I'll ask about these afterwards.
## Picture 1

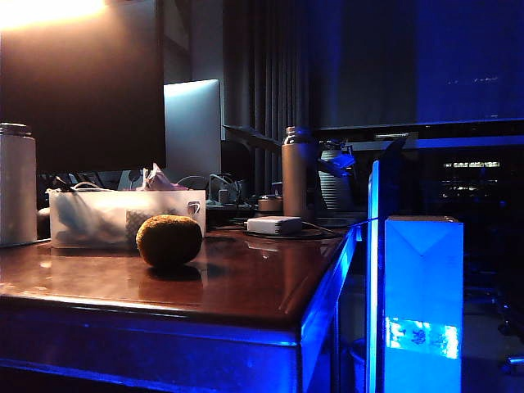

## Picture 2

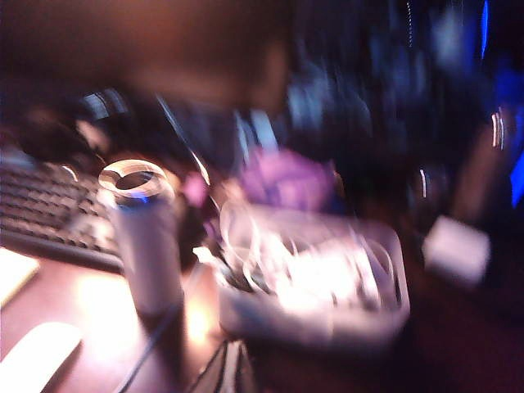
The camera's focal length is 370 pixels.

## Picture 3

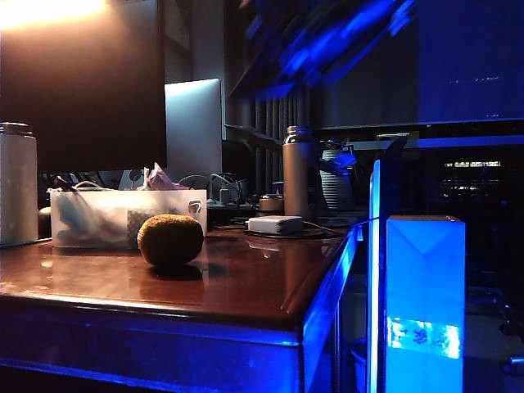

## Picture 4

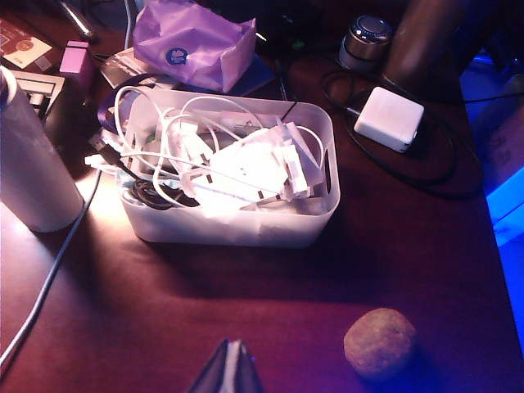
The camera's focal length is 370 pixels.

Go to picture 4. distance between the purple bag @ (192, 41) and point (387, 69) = 29.6 centimetres
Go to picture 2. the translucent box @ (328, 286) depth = 42.1 centimetres
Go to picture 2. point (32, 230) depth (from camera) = 55.5 centimetres
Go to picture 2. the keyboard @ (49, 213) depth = 58.2 centimetres
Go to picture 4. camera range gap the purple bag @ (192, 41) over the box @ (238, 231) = 7.4 centimetres
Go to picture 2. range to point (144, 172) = 39.8 centimetres
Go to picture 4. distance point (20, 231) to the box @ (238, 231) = 23.6 centimetres
